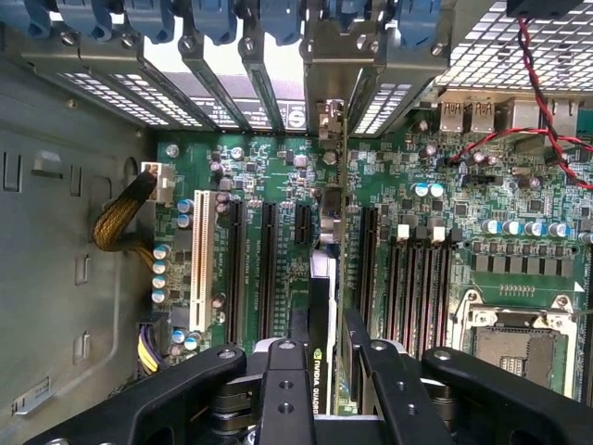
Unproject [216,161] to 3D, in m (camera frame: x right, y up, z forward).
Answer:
(-0.051, 0.041, 0.232)

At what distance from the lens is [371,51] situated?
0.392ft

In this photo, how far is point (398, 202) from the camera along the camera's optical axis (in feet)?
0.751

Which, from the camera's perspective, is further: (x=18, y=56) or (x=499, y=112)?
(x=499, y=112)

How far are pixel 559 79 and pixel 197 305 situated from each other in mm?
227

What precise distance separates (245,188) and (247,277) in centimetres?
5.7

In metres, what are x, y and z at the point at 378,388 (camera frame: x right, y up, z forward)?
(0.020, -0.038, 0.086)

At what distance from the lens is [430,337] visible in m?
0.228

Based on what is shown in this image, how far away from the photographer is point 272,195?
9.15 inches

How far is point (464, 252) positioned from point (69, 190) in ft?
0.725

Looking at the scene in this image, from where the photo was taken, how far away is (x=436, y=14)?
10.4 cm

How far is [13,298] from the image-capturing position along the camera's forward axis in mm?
136

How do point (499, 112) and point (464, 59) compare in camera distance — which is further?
point (499, 112)

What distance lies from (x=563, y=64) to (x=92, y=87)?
0.204 metres

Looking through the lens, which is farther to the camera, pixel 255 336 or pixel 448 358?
pixel 255 336

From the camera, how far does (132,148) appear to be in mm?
220

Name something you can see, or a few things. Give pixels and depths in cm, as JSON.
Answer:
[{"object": "CPU socket", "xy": [518, 343], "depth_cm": 22.6}, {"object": "gpu", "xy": [331, 232], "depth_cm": 17.3}]

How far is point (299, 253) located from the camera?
0.761ft
